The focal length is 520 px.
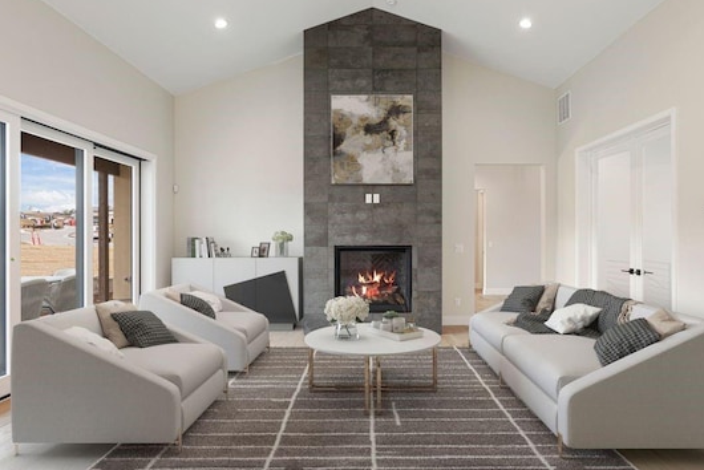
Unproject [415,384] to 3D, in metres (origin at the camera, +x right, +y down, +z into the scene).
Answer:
(0.51, 1.20, 4.15)

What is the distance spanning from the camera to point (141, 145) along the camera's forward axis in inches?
244

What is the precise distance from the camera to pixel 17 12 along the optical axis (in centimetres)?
399

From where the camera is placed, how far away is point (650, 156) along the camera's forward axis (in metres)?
4.83

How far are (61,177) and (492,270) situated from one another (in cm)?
786

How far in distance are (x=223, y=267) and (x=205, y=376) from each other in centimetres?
329

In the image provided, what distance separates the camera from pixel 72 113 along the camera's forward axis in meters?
4.73

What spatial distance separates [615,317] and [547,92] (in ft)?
14.1

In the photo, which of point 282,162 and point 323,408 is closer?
point 323,408

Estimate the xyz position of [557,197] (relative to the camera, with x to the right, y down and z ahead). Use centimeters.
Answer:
(277, -51, 691)

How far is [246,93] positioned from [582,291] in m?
5.08

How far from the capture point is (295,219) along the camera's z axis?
23.4 ft

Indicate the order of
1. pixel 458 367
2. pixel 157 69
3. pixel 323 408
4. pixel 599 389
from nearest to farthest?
pixel 599 389
pixel 323 408
pixel 458 367
pixel 157 69

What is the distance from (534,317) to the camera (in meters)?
4.43

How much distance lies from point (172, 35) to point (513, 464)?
17.0ft

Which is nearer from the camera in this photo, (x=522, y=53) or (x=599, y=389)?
(x=599, y=389)

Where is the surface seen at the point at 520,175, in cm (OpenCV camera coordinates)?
(342, -120, 1045)

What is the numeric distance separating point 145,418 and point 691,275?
4029 mm

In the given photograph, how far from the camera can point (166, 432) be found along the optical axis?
2.89 meters

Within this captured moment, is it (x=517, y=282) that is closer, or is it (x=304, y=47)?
(x=304, y=47)

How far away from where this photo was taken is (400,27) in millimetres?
6510

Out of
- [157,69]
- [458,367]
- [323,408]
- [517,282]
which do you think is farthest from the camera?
[517,282]

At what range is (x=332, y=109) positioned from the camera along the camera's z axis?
257 inches
